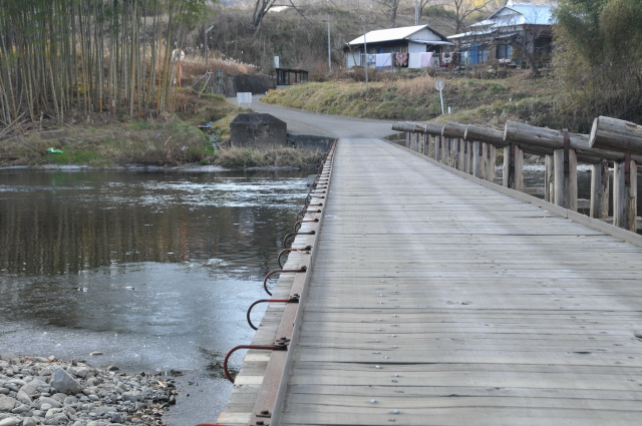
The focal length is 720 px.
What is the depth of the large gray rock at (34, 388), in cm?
495.7
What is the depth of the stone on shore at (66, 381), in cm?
499.6
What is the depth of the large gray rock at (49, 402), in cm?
476.2
